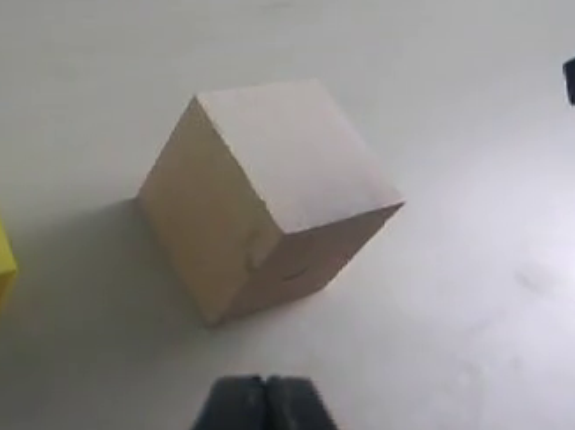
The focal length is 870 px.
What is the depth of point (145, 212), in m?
0.438
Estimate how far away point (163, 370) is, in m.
0.389
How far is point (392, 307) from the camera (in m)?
0.477
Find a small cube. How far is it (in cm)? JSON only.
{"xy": [263, 192], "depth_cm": 36.7}
